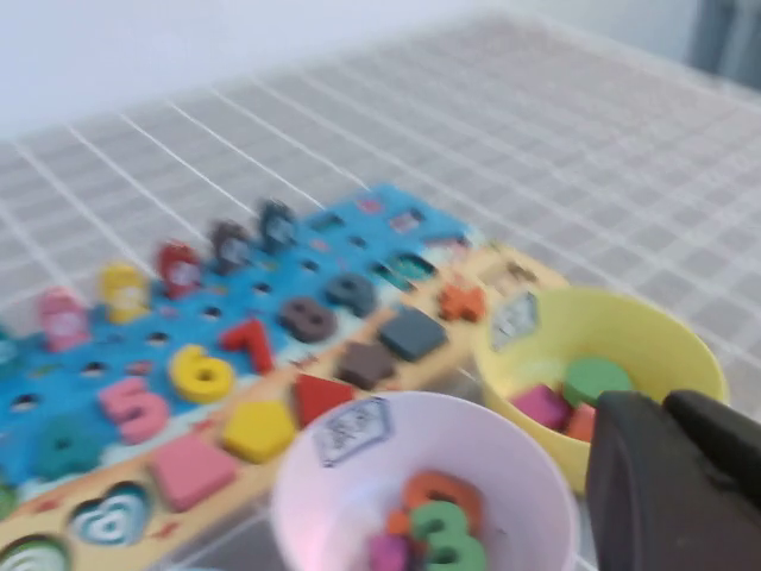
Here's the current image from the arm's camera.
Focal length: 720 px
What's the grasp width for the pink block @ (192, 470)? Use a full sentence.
From the image, the width of the pink block @ (192, 470) is estimated at 3.1 centimetres.
